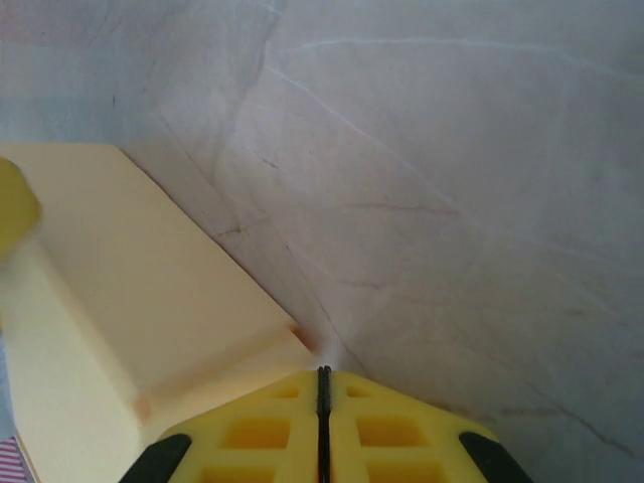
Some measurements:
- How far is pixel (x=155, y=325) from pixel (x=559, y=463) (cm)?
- Around 8.1 cm, point to point.
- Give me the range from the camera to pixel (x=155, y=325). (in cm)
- The depth is 8.7 cm.
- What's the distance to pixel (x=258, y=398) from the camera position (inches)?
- About 2.9 in.
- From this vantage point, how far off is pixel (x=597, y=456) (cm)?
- 6.1 cm from the camera.
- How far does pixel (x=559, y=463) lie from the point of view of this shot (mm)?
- 65 mm or so.
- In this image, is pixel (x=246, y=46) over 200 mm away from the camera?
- No
